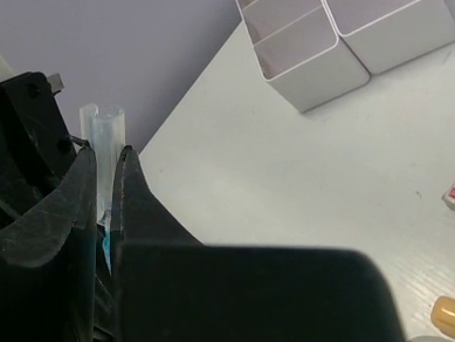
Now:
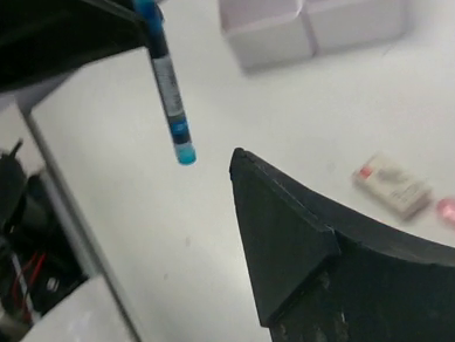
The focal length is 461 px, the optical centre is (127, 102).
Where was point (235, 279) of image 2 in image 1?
hidden
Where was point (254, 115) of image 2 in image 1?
[323, 156]
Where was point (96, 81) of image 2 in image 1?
[162, 157]
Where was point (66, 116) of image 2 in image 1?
hidden
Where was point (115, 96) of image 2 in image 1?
[182, 168]
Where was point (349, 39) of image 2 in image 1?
[401, 54]
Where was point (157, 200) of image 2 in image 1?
hidden
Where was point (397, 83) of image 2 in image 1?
out of view
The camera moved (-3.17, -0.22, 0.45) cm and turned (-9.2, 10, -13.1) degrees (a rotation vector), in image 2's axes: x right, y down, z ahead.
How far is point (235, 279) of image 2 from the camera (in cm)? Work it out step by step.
Same point in image 1: hidden, so can't triangulate
Depth by eye ≈ 42.1 cm
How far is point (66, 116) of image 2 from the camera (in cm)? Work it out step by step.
Same point in image 1: hidden, so can't triangulate
Depth by eye ≈ 71.7 cm
